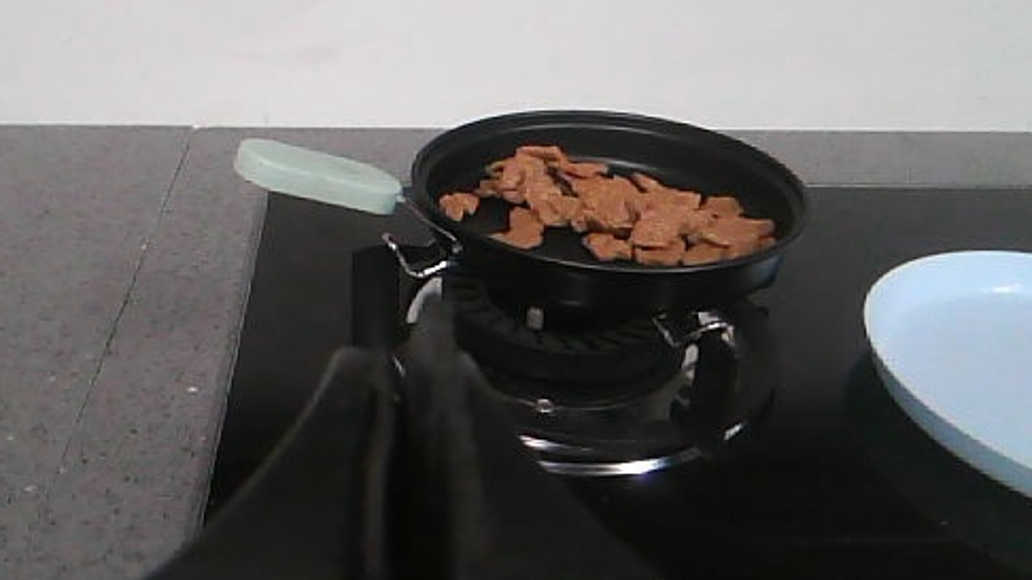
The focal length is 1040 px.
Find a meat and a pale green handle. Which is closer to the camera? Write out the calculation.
Meat: at (640, 219), depth: about 43.6 cm
Pale green handle: at (291, 171), depth: about 37.4 cm
Depths: 37.4 < 43.6
Answer: pale green handle
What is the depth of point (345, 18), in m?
0.688
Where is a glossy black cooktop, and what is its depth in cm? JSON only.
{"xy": [844, 542], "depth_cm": 37.6}
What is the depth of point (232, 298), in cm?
52.0
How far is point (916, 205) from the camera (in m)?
0.628
